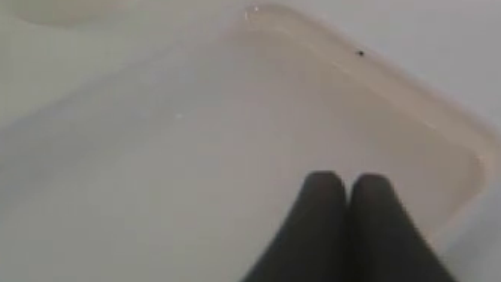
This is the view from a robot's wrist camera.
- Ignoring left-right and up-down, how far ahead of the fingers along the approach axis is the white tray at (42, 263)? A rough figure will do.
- 12 cm in the pointing direction.
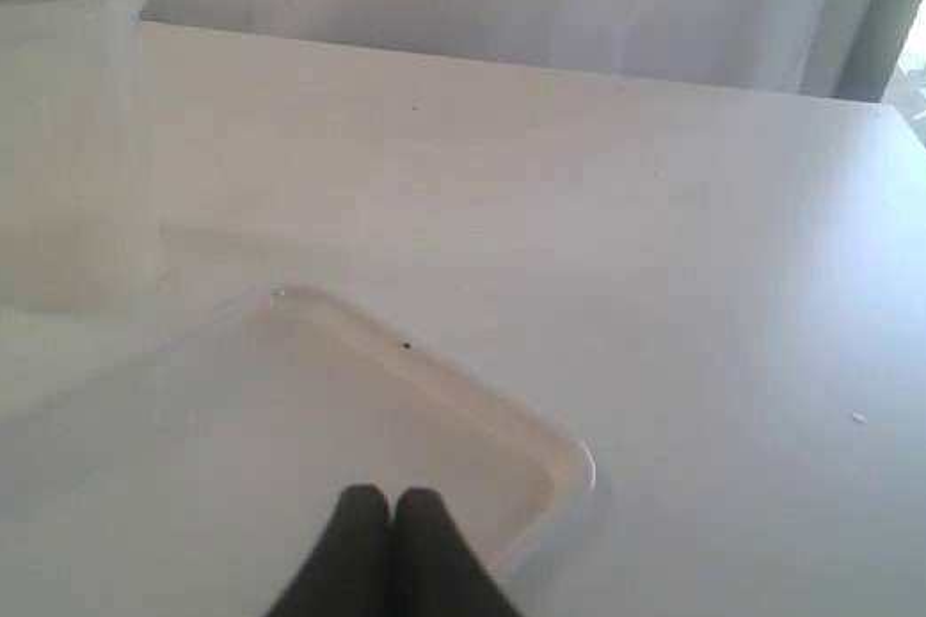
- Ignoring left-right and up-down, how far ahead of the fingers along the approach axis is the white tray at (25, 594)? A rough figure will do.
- 12 cm in the pointing direction.
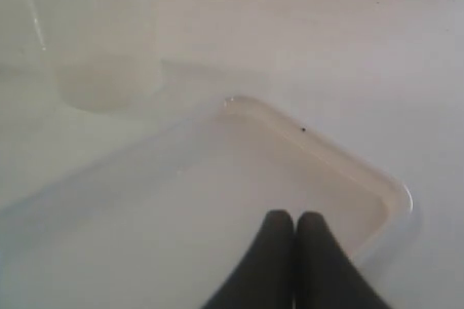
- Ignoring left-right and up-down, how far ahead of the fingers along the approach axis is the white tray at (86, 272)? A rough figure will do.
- 12 cm in the pointing direction.
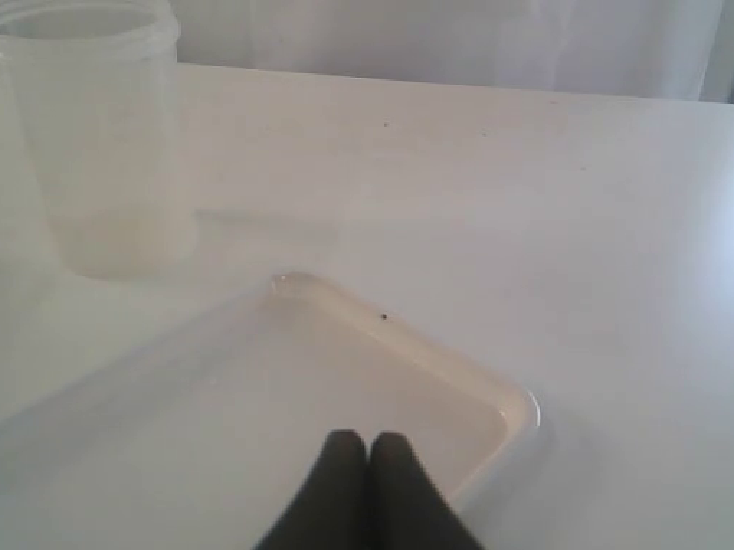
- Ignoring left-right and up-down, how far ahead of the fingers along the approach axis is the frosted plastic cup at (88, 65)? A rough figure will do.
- 26 cm in the pointing direction.
